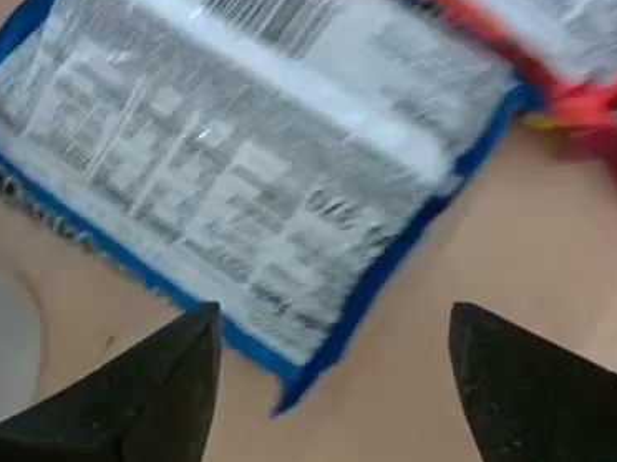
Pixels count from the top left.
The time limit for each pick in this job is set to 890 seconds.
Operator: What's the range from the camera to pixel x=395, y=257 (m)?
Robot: 0.134 metres
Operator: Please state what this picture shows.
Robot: The picture shows a printed packet with a blue border lying on a tan surface, with a red-edged item beside it and two dark gripper fingers in the foreground.
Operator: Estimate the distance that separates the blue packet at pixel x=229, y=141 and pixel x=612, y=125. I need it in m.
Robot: 0.106 metres
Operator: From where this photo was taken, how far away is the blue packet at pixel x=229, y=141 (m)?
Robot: 0.133 metres
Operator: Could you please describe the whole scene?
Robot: A crinkled, shiny packet with blue edges and a panel of printed text lies on a plain tan surface. Part of a red-edged item is visible at the upper right, and part of a pale rounded object appears at the left edge. Two dark gripper fingers reach in from the bottom of the view, and the image is somewhat blurred.
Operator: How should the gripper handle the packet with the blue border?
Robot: It should pinch the packet gently by an edge so that the thin wrapper is not torn.
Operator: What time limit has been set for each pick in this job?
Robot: 890 seconds
